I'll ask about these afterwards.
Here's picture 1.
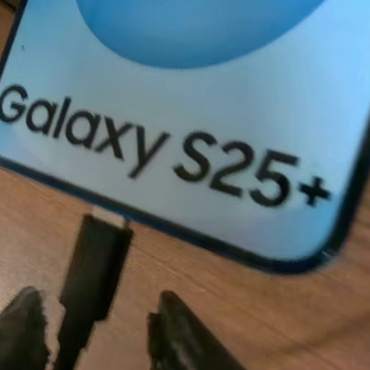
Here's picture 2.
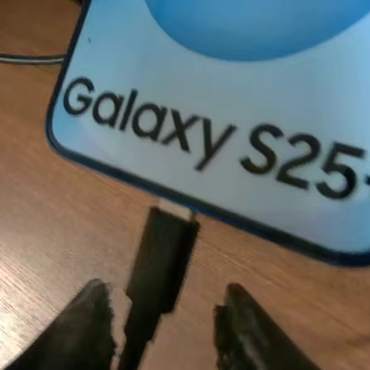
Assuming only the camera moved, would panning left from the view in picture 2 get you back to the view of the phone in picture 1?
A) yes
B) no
B
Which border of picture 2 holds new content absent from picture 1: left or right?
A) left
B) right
A
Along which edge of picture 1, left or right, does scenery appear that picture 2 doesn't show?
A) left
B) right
B
